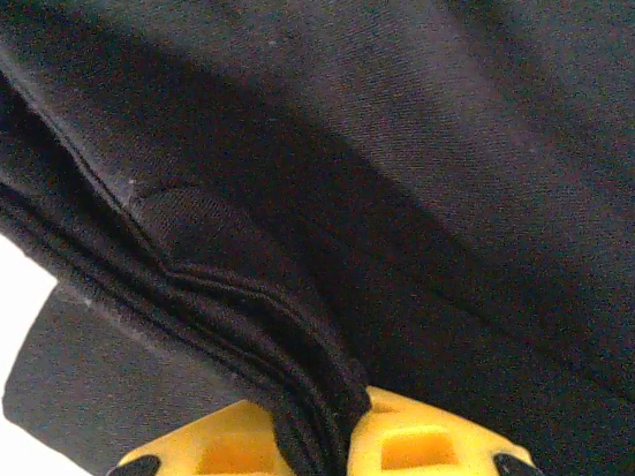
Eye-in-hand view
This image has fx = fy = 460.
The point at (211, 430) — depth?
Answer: 7.1 cm
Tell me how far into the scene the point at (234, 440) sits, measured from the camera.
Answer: 7.1 cm
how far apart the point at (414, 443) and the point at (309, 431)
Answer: 1.7 cm
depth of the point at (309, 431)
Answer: 7.3 cm
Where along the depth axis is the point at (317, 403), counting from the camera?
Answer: 8.0 cm
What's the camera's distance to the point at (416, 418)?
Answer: 7.4 cm
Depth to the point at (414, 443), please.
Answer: 7.1 cm
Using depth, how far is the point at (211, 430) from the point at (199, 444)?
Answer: 0.4 cm
